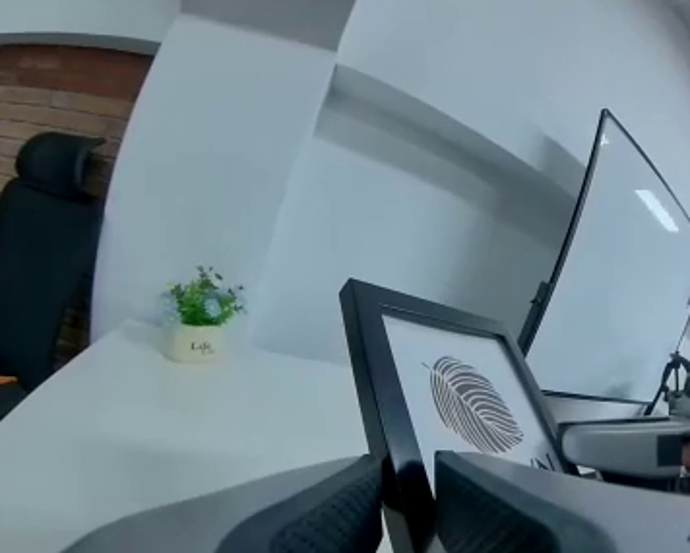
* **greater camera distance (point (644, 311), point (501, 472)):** Point (644, 311).
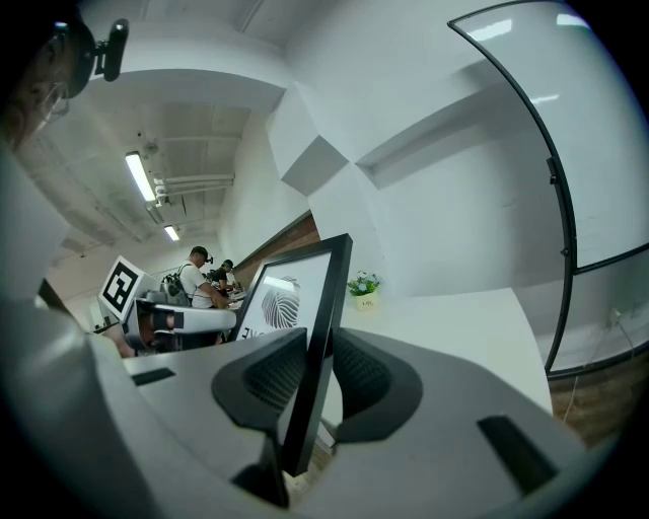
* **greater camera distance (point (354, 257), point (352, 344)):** Point (354, 257).
